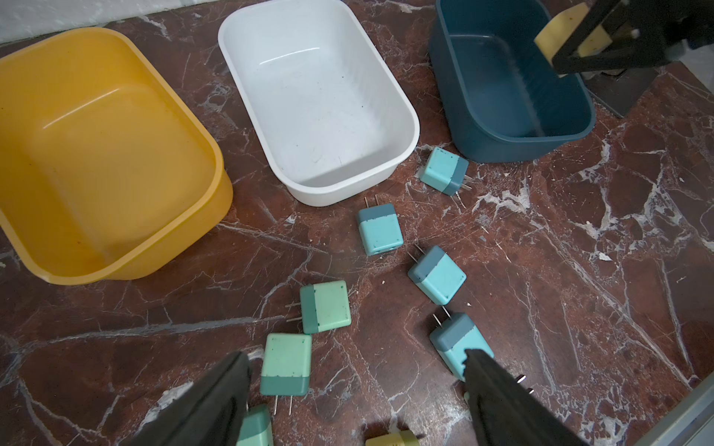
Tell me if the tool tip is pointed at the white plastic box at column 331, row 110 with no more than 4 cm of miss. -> no
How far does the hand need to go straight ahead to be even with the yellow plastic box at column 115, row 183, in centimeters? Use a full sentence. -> Moving straight along its axis, the tool tip reaches the level of the yellow plastic box at column 115, row 183 after 20.3 cm.
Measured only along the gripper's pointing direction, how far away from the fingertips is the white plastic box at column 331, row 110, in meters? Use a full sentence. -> To be level with the white plastic box at column 331, row 110, the gripper must still advance 0.303 m.
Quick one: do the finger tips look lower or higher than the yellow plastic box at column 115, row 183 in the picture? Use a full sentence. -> The finger tips are lower in the picture.
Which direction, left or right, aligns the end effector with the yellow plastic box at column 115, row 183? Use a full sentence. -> The side of the gripper that the yellow plastic box at column 115, row 183 is on is the left.
